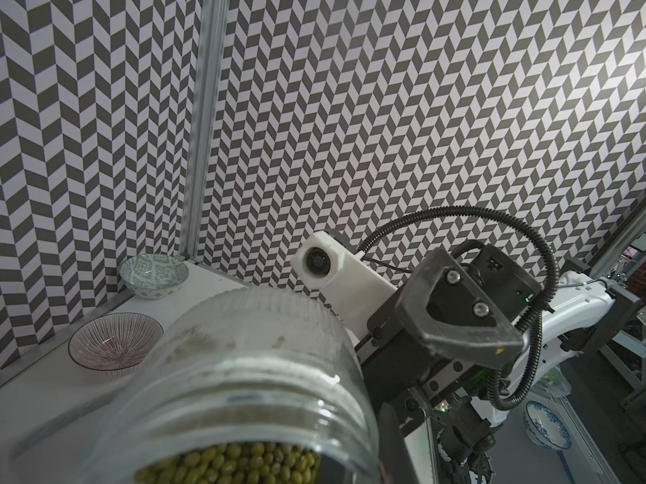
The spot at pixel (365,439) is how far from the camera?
roughly 7.8 cm

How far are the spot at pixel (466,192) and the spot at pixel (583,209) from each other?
roughly 27.4 cm

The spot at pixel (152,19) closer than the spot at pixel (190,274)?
yes

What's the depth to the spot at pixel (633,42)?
roughly 46.4 cm

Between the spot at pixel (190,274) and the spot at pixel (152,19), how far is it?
roughly 49.1 cm

